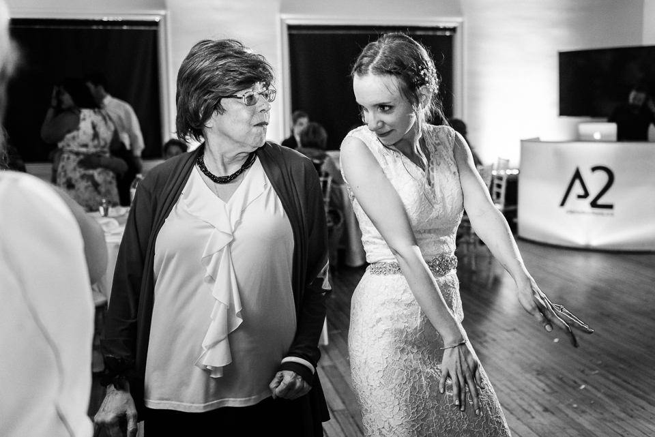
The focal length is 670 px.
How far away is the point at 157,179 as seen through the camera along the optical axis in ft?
5.35

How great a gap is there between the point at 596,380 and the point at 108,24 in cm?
718

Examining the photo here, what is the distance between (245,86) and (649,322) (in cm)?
426

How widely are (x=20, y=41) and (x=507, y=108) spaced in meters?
6.76

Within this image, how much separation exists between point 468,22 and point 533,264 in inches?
177

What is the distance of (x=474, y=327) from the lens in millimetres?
4855

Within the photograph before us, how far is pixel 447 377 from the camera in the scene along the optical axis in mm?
1557

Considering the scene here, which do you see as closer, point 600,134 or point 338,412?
point 338,412

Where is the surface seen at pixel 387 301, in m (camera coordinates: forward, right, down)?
(1.79, 0.16, 0.22)

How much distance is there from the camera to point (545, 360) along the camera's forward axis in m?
4.17

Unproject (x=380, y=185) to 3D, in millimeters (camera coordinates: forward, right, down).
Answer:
(1681, 132, -84)

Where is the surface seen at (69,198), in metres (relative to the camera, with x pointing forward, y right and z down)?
(0.88, -0.34, -0.03)

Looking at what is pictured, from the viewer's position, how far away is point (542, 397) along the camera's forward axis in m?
3.61

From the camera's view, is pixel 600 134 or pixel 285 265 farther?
pixel 600 134

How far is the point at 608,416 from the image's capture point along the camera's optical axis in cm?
337

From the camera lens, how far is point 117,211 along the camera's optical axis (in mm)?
4816

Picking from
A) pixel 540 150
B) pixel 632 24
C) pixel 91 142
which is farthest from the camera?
pixel 632 24

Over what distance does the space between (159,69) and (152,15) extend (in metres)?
0.68

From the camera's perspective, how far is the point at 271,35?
30.1 ft

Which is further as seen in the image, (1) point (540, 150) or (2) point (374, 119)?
(1) point (540, 150)

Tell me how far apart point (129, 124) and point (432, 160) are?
687cm

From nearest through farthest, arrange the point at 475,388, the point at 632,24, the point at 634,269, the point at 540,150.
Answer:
the point at 475,388
the point at 634,269
the point at 540,150
the point at 632,24

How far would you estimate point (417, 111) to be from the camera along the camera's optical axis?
1.75m
